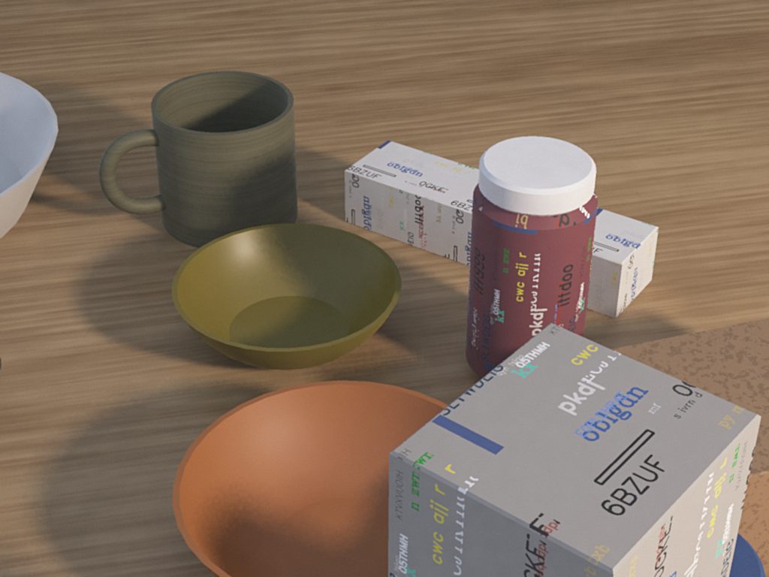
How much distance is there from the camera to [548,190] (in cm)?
65.7

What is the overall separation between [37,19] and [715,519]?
886 mm

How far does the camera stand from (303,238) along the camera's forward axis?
0.799 m

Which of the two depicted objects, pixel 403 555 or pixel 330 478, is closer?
pixel 403 555

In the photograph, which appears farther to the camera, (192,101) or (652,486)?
(192,101)

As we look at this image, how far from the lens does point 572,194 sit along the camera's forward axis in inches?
26.05

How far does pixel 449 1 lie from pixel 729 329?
22.14 inches

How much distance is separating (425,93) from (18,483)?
46.9cm

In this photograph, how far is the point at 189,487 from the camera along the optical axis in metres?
0.616

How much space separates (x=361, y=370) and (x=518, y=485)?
39.9cm

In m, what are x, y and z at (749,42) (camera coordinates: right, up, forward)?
(0.287, 0.193, 1.096)

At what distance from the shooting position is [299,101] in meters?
1.006

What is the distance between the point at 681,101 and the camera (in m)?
1.010

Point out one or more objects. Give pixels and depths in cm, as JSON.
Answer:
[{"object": "bowl", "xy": [286, 294], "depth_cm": 79.4}, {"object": "jar", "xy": [529, 246], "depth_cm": 67.1}]

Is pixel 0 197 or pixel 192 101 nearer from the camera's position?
pixel 0 197

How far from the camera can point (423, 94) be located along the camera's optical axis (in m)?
1.017

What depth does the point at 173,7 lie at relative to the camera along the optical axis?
1.148 m

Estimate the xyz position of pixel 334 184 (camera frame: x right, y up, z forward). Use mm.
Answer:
(-33, 68, 908)
